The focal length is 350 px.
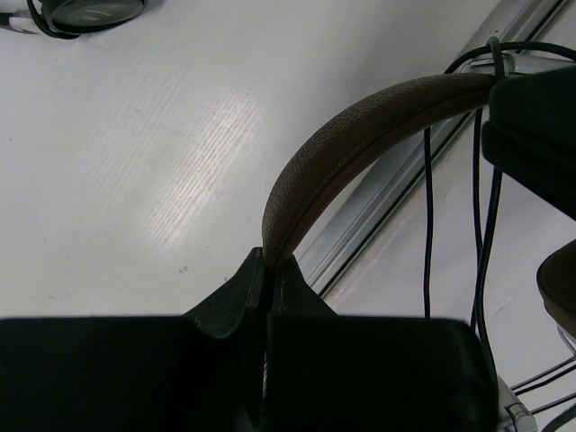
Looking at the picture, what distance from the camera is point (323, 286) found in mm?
337

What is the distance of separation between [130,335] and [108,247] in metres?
0.324

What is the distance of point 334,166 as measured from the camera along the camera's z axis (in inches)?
4.24

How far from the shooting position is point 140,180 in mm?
303

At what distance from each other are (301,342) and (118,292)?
13.69 inches

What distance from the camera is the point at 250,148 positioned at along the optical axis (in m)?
0.297

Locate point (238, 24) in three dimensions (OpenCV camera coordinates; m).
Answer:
(-0.038, -0.149, 0.269)

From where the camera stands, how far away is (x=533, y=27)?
0.899 feet

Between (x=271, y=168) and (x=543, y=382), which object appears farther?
(x=543, y=382)

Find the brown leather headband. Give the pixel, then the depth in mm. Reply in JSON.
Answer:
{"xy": [360, 135], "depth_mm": 107}

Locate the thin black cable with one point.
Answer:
(429, 226)

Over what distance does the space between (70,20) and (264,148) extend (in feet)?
0.520

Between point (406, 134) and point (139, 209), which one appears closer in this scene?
point (406, 134)

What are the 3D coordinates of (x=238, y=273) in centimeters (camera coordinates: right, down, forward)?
(-1.6, 1.8, 11.7)

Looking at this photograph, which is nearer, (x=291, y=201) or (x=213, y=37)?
(x=291, y=201)

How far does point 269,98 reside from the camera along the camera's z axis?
0.937 ft

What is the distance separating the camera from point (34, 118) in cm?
28.6

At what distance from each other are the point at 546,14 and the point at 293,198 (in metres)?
0.296

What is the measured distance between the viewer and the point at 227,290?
100 millimetres
